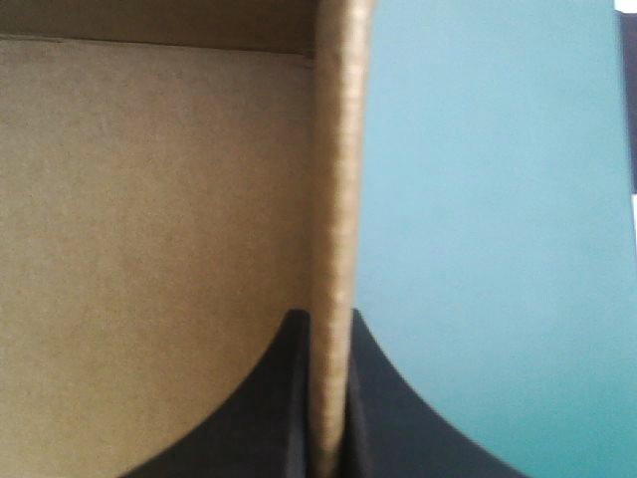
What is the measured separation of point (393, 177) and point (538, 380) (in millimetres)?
142

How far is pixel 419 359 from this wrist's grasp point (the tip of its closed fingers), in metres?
0.168

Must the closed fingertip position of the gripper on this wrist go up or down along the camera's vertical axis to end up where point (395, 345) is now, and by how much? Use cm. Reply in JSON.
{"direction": "down", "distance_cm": 3.9}

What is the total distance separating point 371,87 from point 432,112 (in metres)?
0.038

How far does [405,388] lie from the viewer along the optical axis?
0.084m

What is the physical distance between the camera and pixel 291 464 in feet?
0.202

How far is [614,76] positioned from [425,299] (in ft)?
0.600

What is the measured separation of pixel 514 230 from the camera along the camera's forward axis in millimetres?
289

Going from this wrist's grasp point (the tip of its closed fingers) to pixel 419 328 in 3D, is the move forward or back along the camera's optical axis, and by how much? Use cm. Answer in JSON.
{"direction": "forward", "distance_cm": 15.3}

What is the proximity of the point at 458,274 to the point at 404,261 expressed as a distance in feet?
0.106

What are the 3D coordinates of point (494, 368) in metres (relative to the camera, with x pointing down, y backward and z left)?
(0.086, -0.279, -0.100)

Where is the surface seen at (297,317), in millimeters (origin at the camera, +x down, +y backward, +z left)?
(23, -113, 5)

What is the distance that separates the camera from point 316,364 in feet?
0.275

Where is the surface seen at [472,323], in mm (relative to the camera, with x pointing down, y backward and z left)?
(61, -280, -88)

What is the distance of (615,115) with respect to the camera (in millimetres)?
304

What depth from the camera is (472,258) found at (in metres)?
0.283

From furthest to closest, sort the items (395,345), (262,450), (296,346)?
(395,345) > (296,346) > (262,450)

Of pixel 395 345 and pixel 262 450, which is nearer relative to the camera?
pixel 262 450

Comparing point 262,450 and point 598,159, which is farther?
point 598,159

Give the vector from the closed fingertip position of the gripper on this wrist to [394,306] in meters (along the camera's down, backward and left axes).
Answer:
(0.018, -0.152, -0.042)

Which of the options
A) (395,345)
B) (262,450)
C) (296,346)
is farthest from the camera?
(395,345)

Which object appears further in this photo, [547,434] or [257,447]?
[547,434]

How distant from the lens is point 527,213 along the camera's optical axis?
291mm

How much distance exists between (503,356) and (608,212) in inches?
4.28

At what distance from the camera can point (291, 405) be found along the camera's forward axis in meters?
0.078

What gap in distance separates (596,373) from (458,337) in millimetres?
87

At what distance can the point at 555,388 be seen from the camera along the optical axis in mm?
284
